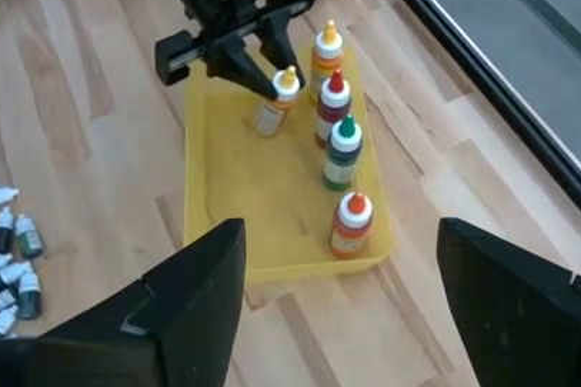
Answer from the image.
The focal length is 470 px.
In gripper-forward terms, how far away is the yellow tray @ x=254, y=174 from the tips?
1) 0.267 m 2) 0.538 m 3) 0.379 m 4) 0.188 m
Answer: 3
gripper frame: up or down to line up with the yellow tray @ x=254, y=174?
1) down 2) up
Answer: 1
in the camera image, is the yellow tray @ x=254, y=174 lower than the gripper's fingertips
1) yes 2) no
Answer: 2
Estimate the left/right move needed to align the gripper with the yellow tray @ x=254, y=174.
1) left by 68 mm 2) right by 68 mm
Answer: 1
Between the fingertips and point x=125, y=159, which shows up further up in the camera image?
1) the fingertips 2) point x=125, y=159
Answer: 2
